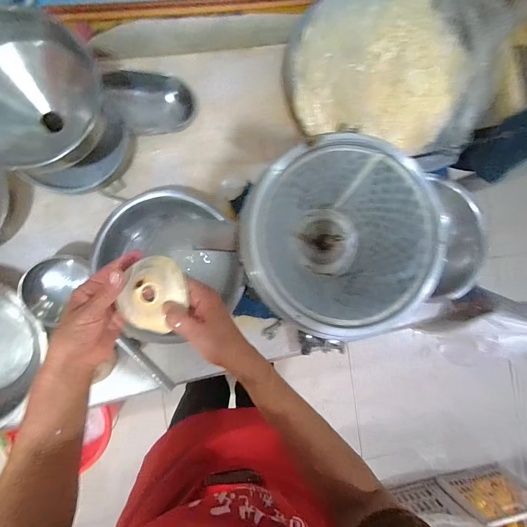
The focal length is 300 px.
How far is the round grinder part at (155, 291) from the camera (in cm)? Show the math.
Endpoints: (152, 255), (153, 332)
True size ~ 9.3 cm
Size in the image = sqrt((153 - 152)**2 + (332 - 255)**2) = 77 px
Distance = focal length * true size / size in the image = 300 * 9.3 / 77 = 36.2 cm
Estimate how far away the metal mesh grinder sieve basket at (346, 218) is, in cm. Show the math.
Endpoints: (237, 236), (445, 236)
True size ~ 26.9 cm
Size in the image = 445 - 237 = 208 px
Distance = focal length * true size / size in the image = 300 * 26.9 / 208 = 38.8 cm
